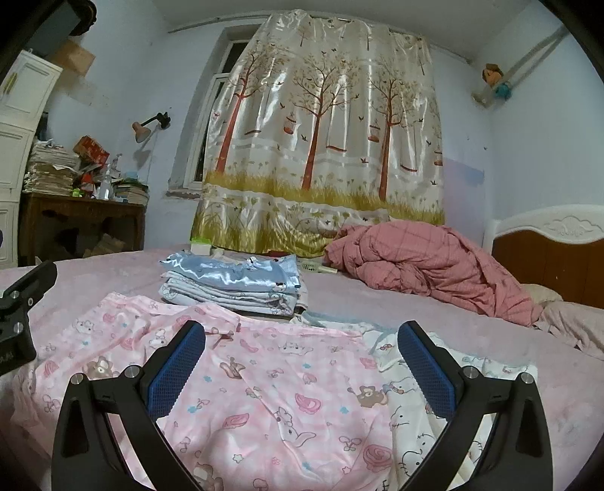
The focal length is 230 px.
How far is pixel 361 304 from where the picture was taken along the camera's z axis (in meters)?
0.626

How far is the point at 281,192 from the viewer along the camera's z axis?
4.110ft

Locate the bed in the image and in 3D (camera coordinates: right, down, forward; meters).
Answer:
[452, 313], at (0.476, 0.186, 0.603)

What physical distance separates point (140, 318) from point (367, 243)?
33.52 inches

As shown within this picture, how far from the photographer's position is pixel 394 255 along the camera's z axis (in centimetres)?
91.4

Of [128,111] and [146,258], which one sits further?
[128,111]

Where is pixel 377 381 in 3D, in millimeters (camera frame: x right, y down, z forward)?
(97, 161, 254)

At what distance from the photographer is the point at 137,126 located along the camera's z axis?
107.6 cm

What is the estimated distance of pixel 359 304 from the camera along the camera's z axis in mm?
632

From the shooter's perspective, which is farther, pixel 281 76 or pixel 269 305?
pixel 281 76

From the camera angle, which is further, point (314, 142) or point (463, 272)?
point (314, 142)

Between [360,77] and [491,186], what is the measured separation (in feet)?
3.892

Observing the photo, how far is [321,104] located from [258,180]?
26.56 inches

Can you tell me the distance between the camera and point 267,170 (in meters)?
1.175

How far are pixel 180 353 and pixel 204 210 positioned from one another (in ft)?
3.987

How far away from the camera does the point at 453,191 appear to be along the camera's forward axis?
1241 millimetres

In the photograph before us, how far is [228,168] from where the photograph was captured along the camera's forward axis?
1170 mm

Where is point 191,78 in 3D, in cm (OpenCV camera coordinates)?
(-84.9, -135.4, 124.8)
